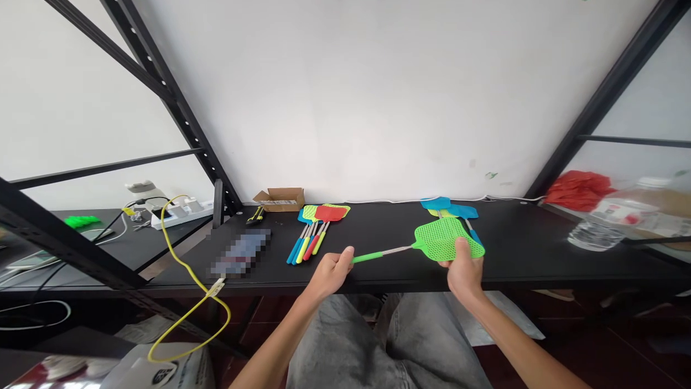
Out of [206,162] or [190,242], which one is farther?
[206,162]

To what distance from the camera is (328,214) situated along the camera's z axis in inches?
23.36

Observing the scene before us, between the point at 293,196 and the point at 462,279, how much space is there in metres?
0.581

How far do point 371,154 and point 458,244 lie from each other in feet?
1.409

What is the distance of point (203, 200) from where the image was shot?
70.0 cm

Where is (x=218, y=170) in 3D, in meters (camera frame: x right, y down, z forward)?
(-0.432, -0.109, 0.620)

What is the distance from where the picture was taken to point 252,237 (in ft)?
1.628

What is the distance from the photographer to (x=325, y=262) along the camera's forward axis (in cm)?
32.4

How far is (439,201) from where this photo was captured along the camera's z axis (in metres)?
0.635

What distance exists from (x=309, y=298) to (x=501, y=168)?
2.568 feet

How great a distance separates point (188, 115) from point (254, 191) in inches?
13.47

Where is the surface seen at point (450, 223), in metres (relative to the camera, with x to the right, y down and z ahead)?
(0.215, 0.079, 0.350)

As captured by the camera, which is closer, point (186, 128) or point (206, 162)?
point (186, 128)

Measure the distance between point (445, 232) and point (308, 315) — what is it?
30.5cm

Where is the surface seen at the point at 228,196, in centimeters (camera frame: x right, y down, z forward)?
(-44.0, 0.8, 68.6)

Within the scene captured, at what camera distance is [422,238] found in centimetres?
34.3

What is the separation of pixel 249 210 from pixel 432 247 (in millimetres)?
666

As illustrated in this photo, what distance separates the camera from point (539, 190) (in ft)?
2.050

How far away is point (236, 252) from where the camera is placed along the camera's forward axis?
491 mm

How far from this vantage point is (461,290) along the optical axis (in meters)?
0.274
